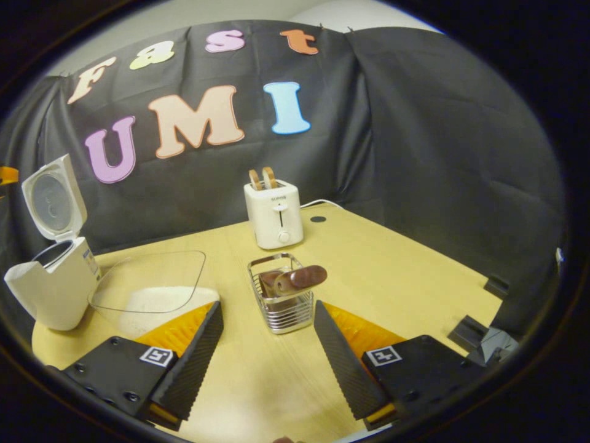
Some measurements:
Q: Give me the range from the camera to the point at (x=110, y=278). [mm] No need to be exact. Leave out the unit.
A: 91
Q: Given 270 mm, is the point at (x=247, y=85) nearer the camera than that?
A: yes
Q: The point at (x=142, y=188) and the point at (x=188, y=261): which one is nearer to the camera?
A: point at (x=188, y=261)
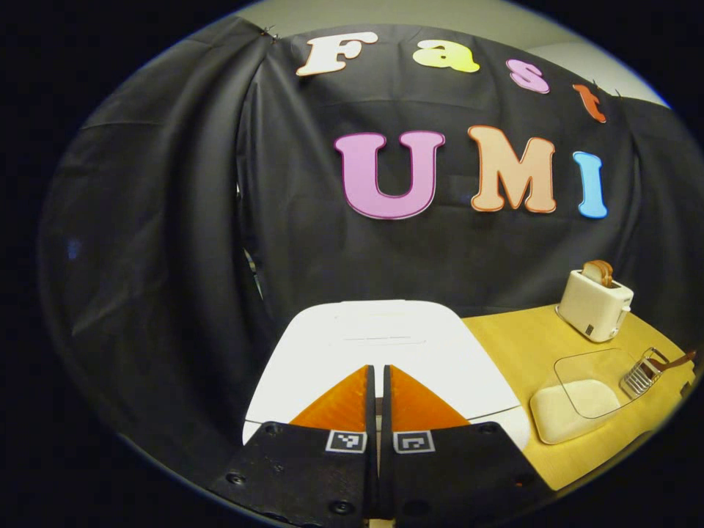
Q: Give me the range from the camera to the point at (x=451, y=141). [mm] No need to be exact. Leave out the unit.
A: 496
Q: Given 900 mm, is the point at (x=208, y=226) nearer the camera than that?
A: yes
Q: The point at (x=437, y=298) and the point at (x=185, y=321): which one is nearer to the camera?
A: point at (x=185, y=321)
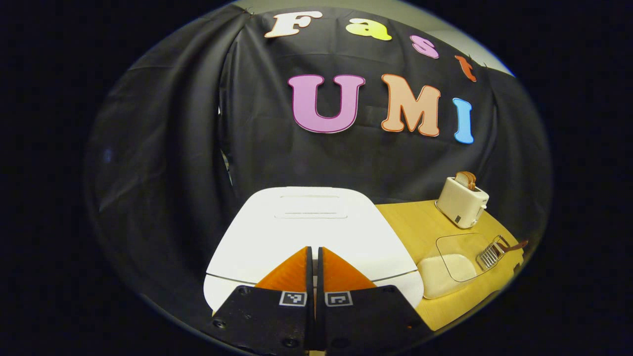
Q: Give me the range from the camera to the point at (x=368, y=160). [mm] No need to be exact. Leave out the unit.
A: 604
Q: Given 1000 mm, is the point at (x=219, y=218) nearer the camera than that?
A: yes
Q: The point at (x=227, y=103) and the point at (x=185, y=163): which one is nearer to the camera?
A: point at (x=185, y=163)
